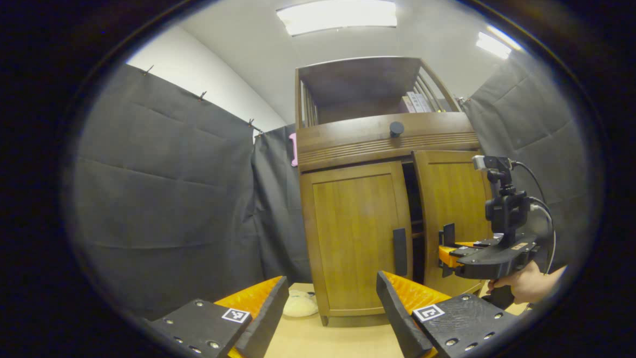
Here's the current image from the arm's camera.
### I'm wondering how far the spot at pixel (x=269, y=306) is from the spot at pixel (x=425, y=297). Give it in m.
Around 0.100 meters

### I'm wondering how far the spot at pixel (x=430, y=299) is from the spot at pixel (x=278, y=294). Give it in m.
Around 0.104 meters

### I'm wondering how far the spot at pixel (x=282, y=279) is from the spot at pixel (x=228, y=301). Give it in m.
Around 0.054 meters

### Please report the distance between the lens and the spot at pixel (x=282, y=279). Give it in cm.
Around 11.8 centimeters

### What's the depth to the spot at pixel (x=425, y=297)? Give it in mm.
Around 68 millimeters

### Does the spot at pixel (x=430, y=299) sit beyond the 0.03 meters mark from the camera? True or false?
True

